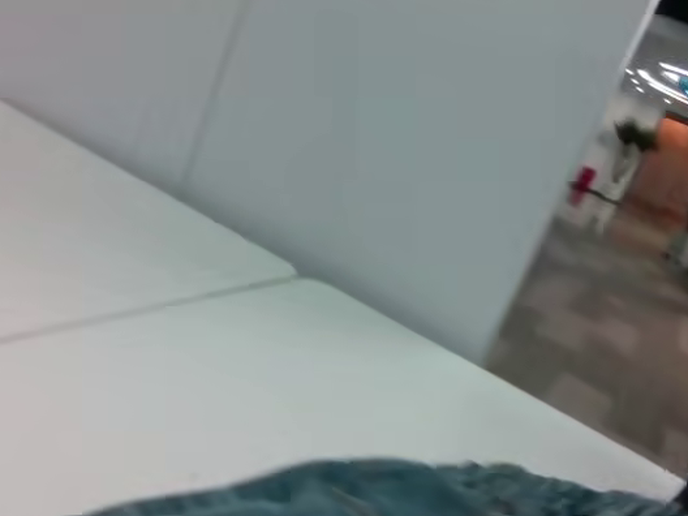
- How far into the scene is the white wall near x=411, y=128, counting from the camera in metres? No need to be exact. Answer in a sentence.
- Looking through the camera, the white wall near x=411, y=128 is about 0.77 m away.
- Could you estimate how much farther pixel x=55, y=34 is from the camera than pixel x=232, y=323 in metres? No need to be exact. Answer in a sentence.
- Depth-wise, pixel x=55, y=34 exceeds pixel x=232, y=323 by 0.28 m.
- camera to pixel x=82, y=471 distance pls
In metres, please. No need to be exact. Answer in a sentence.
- Pixel x=82, y=471 appears at a camera distance of 0.37 m.
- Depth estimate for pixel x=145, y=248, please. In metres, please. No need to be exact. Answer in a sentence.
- The camera's distance to pixel x=145, y=248 comes out to 0.67 m.
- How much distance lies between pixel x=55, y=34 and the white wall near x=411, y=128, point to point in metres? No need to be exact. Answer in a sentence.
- In the real scene, pixel x=55, y=34 and the white wall near x=411, y=128 are separated by 0.42 m, point to point.
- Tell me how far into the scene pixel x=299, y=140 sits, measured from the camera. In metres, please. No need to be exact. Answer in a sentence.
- The distance from the camera to pixel x=299, y=140 is 0.81 m.
